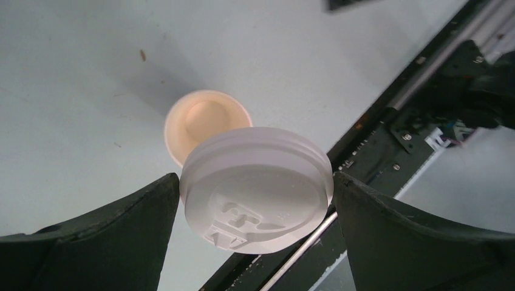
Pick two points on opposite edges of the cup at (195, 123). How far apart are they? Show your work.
True size: about 8.1 cm
Opposite edges: (165, 141), (236, 100)
Size in the image = sqrt((236 - 165)^2 + (141 - 100)^2) = 82 px
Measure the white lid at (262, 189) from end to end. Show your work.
True size: about 7.9 cm
Opposite edges: (181, 196), (332, 184)
Size in the image = sqrt((332 - 181)^2 + (196 - 184)^2) = 151 px
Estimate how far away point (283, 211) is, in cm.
13.6
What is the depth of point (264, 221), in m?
0.139
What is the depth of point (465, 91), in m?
0.349
